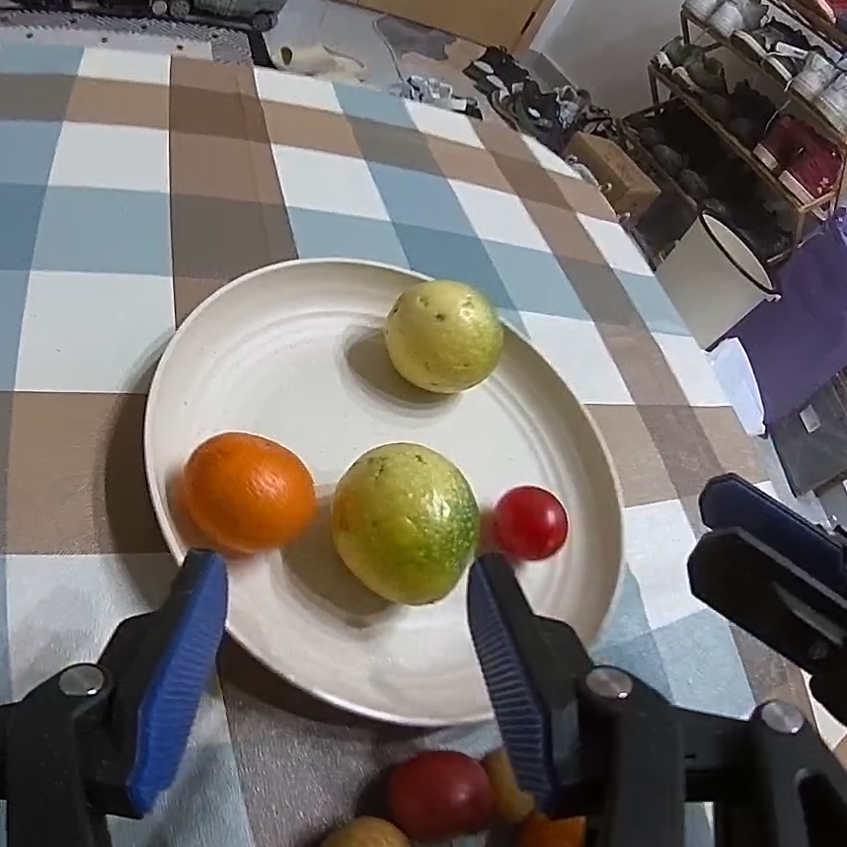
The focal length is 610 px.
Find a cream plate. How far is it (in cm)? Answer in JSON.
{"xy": [287, 380], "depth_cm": 24.7}
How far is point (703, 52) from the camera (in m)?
1.30
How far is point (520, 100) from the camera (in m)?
1.64
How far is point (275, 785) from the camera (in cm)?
16.0
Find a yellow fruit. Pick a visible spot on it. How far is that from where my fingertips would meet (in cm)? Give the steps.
Where the fingertips would meet: at (349, 564), depth ~ 13.1 cm
Yellow fruit: at (445, 335), depth ~ 23.9 cm
Ahead = object depth - fingertip depth = 23.9 - 13.1 = 10.8 cm
Right of the fingertips ~ 3.8 cm
Down from the fingertips ~ -6.3 cm
Straight-line distance = sqrt(ahead**2 + right**2 + down**2) = sqrt(10.8**2 + 3.8**2 + (-6.3)**2) = 13.1 cm
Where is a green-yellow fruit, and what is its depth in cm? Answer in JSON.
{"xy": [405, 522], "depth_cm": 17.8}
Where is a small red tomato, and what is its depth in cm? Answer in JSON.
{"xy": [528, 522], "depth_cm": 22.5}
